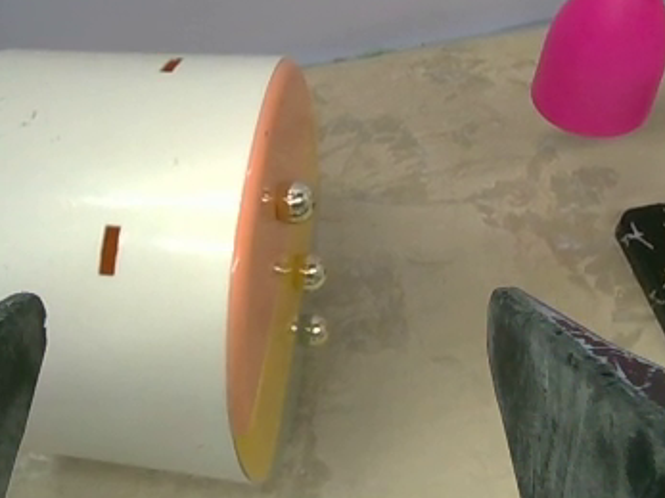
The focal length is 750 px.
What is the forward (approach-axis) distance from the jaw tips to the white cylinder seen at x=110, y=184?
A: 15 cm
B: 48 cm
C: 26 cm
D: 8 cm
A

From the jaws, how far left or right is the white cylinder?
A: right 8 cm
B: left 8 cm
B

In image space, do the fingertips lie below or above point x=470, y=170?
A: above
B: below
B

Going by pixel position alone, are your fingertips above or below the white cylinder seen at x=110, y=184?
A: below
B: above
A

